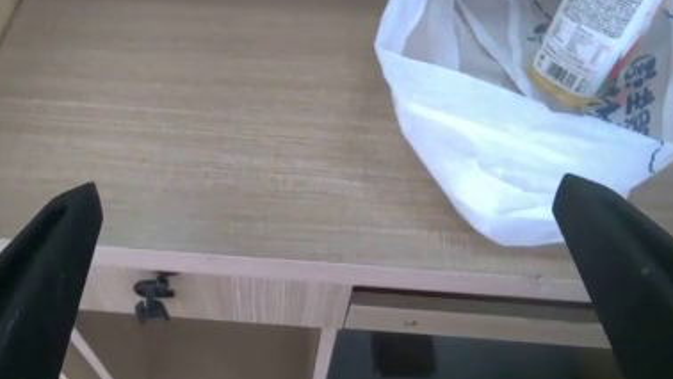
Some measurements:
Prompt: Compare the depth of the spot at (305,205) and the spot at (497,13); which is closer to the camera?
Response: The spot at (305,205).

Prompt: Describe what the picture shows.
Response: Two dark gripper fingers reach over a light wood-grain surface where a white plastic bag holds a labelled bottle, with a drawer front and compartments below.

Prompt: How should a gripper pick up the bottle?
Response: Move the loose plastic clear of it, then grip the bottle gently around its sides.

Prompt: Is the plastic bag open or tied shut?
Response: Open

Prompt: From the camera, how far is the spot at (378,80)? Roughly is fine.
Response: 49 centimeters.

Prompt: What's the camera depth reading for the drawer latch @ (152,294)? Roughly is fine.
Response: 41 centimeters.

Prompt: Determine whether the shopping bag @ (538,143) is located at a distance greater than 60 centimeters from the camera.
Response: No.

